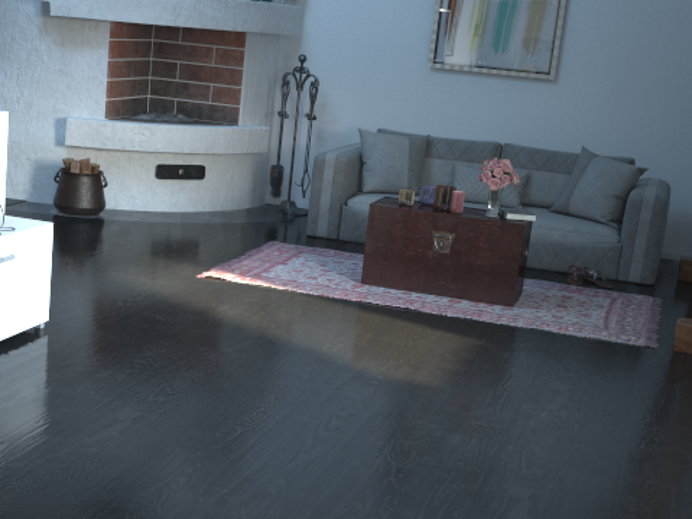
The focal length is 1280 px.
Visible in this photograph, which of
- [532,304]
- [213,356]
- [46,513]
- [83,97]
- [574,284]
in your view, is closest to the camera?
[46,513]

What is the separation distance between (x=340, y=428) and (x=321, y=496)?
29.7 inches

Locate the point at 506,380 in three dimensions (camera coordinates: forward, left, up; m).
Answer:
(5.96, -0.74, -0.56)

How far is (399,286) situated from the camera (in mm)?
7726

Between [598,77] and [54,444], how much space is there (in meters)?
6.47

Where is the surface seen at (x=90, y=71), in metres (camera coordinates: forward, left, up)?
(9.41, 1.88, 1.38)

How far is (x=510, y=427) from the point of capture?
17.2 ft

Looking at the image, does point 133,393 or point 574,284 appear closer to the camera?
point 133,393

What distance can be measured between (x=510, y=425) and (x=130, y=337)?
6.09 ft

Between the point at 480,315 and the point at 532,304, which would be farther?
the point at 532,304

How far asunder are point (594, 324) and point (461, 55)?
3.38 meters

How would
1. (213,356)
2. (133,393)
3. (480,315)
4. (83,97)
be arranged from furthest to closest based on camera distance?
(83,97), (480,315), (213,356), (133,393)

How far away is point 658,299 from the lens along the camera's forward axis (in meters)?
8.26

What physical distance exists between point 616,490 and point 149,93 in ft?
21.2

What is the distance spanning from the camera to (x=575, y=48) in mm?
9874

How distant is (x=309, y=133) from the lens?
10.1 metres

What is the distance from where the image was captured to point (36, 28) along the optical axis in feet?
30.9

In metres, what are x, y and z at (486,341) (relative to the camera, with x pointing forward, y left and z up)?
(6.67, -0.72, -0.43)

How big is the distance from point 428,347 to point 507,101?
4.08 metres

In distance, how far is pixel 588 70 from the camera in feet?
32.4

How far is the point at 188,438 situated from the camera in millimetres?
4660

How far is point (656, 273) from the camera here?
8798 mm

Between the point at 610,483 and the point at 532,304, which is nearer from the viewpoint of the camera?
the point at 610,483
